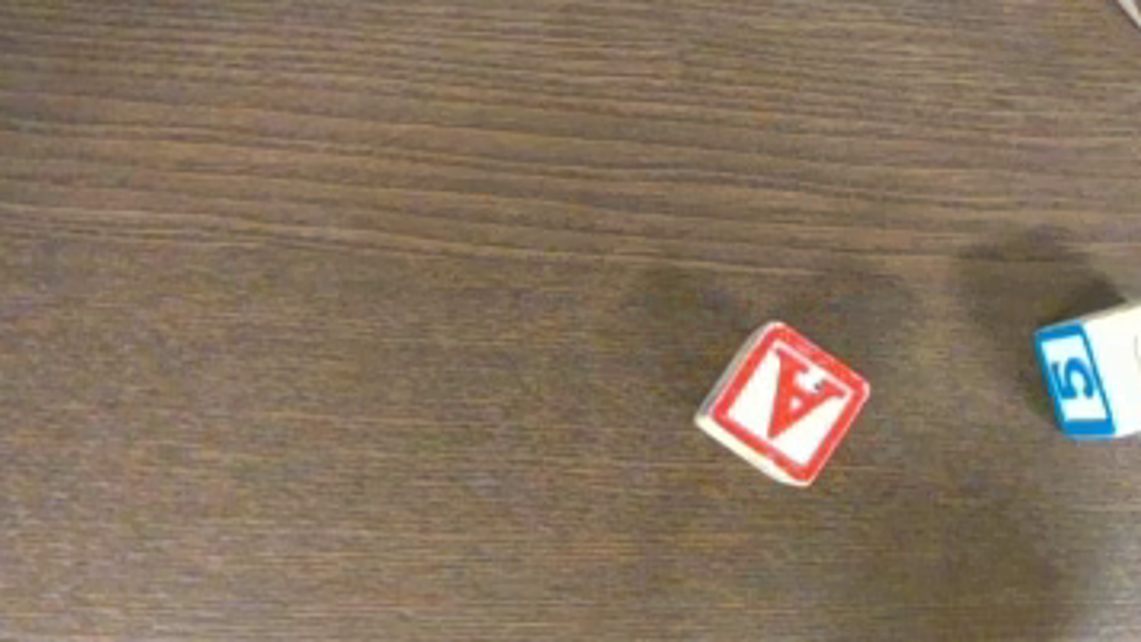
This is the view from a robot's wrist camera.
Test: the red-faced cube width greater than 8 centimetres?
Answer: No
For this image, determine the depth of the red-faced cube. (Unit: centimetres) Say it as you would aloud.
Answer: Twenty-five centimetres
